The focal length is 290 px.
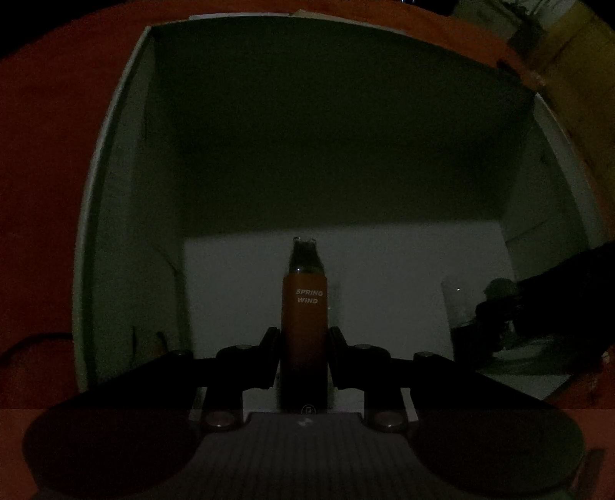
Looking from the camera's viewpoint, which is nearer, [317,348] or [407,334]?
[317,348]

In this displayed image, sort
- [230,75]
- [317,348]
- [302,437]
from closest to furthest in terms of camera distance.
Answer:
[302,437]
[317,348]
[230,75]

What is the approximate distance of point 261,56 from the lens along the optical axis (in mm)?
148

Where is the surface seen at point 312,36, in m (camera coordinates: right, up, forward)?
(0.004, 0.143, 0.140)

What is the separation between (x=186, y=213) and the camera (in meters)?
0.200

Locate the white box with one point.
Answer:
[115, 192]

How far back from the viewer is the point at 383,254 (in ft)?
0.712

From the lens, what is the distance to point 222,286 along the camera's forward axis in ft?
0.615

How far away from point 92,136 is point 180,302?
0.726 feet

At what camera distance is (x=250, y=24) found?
12.5 centimetres

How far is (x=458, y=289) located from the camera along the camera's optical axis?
0.220m

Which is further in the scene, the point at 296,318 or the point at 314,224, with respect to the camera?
the point at 314,224

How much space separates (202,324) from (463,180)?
0.280 meters

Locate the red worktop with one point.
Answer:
(39, 192)

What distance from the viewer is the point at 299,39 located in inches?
5.54

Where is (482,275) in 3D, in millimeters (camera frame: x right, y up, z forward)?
(163, -12, 230)

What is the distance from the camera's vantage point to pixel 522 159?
20.9cm

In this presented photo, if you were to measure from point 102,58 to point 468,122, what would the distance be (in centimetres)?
50.2

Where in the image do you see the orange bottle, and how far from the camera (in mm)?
(304, 327), 129 mm

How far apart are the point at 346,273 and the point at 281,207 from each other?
0.228 ft
